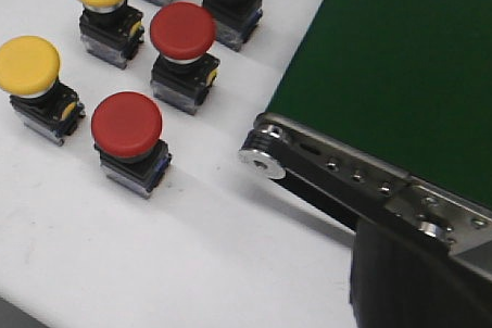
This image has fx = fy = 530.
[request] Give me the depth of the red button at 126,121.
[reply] Depth: 282 millimetres.
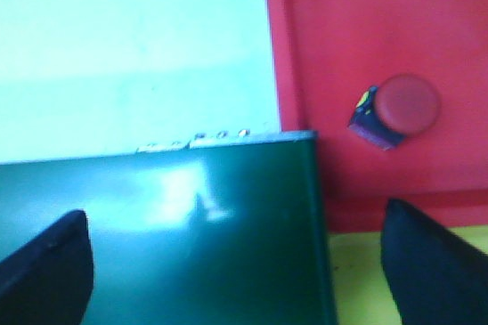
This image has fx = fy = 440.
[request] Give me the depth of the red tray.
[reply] Depth: 358 millimetres.
